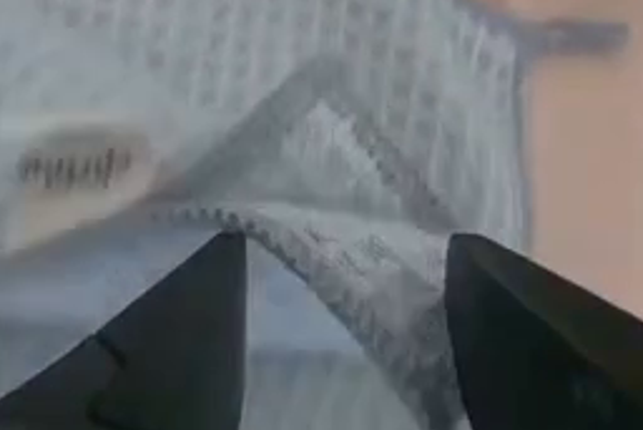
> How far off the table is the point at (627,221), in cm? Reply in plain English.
Its height is 0.0 cm.
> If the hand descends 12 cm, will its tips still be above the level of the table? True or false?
False.
